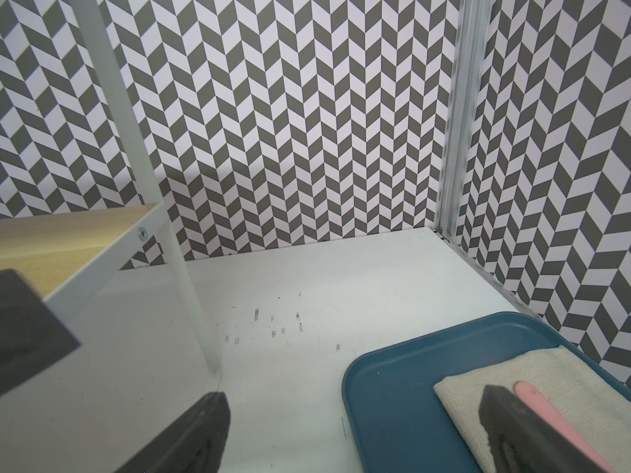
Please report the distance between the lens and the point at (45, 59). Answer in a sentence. In camera coordinates, the point at (45, 59) has a depth of 383 mm.
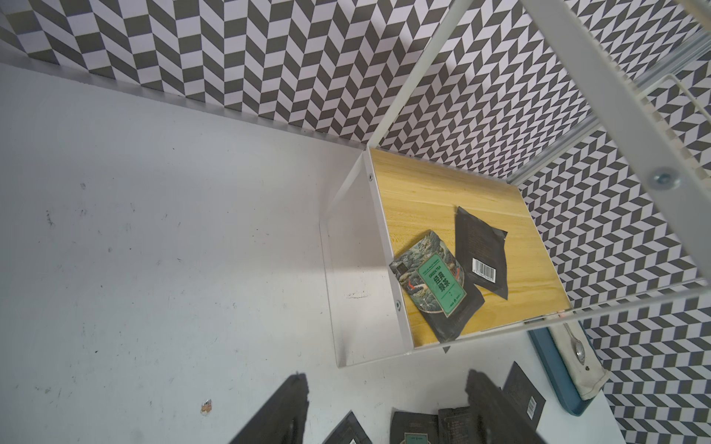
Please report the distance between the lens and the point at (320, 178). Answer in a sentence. In camera coordinates, the point at (320, 178) has a depth of 454 mm.
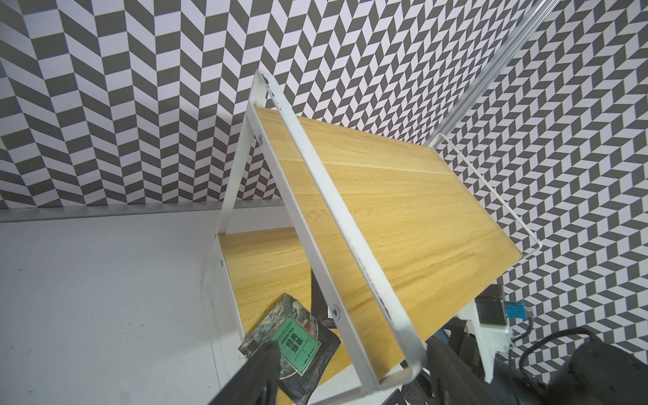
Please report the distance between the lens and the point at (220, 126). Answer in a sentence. In camera coordinates, the point at (220, 126) has a depth of 390 mm.
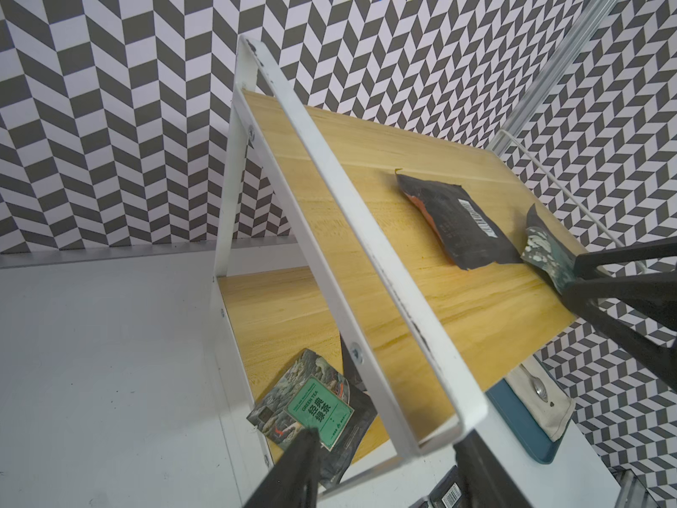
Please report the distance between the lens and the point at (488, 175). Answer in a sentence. In camera coordinates, the point at (488, 175) has a depth of 271 mm.
